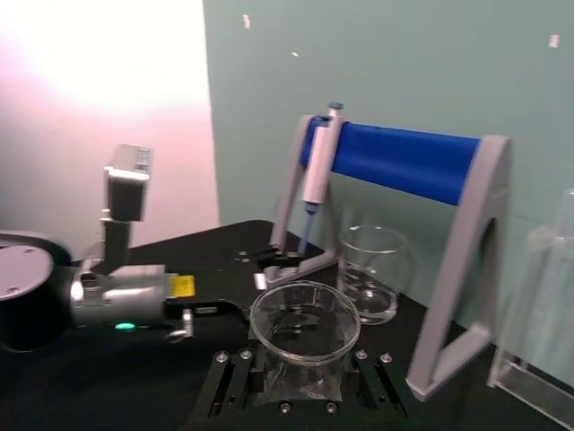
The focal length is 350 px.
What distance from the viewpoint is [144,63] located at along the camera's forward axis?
89.2 centimetres

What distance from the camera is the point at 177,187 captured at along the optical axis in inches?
41.04

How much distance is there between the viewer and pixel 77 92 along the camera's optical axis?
0.837 meters

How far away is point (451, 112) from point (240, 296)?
34.4cm

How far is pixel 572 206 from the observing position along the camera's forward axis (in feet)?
1.026

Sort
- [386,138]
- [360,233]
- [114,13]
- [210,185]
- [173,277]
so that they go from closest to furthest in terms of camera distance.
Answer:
[173,277], [386,138], [360,233], [114,13], [210,185]

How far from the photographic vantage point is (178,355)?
435 mm

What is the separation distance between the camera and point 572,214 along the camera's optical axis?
0.315 meters

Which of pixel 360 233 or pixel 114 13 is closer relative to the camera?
pixel 360 233

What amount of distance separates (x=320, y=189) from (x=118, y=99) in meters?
0.674

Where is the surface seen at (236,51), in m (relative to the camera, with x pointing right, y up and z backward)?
(-0.116, 0.393, -0.841)

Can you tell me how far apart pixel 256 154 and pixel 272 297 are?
28.41 inches

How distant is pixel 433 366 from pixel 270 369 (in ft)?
0.966

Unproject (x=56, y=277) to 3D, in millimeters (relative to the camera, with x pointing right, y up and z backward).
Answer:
(-195, -53, -299)

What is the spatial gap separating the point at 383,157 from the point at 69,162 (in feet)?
2.630

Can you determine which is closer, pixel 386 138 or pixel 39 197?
pixel 386 138

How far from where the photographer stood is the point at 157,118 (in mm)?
951

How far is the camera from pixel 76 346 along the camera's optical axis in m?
0.447

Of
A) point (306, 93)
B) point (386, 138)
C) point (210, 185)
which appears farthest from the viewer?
point (210, 185)

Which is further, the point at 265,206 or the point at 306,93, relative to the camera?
the point at 265,206

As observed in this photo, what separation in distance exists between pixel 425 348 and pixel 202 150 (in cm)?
85.1

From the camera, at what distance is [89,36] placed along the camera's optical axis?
32.07 inches

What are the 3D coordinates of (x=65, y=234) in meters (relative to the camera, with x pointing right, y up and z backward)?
(-0.580, -0.050, -0.925)
